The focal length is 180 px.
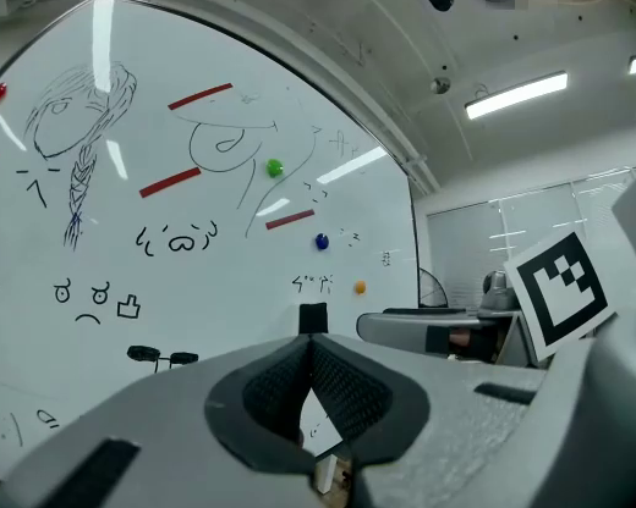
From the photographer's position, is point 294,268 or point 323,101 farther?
point 323,101

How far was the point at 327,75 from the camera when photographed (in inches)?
45.79

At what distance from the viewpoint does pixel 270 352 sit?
88 mm

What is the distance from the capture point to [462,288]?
7.828 feet

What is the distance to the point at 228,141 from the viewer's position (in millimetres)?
232

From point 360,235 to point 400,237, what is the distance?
24.7cm

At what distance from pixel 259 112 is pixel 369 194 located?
34.4cm

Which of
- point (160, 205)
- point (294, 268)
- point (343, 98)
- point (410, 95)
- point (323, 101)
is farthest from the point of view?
point (410, 95)

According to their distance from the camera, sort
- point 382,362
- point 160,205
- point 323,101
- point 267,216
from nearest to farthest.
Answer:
point 382,362 → point 160,205 → point 267,216 → point 323,101

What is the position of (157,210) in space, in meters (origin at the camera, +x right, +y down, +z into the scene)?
(-0.185, -0.049, 0.166)

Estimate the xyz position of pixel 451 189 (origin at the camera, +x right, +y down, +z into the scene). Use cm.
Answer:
(215.1, -99.9, 251.5)

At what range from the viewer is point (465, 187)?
2.38 meters

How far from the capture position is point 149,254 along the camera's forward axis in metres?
0.16

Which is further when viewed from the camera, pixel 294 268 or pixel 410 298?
pixel 410 298

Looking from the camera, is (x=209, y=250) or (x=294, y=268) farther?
(x=294, y=268)

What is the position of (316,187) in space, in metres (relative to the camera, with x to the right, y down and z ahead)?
(-0.003, -0.131, 0.349)

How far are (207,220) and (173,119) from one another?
0.523 feet

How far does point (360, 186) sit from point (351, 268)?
0.22 m

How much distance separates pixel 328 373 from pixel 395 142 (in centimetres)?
238.7

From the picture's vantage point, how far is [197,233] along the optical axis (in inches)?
7.81

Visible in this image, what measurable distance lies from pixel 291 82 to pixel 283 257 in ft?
1.38

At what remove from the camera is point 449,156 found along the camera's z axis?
2.40 metres

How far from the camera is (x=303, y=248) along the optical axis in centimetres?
31.1
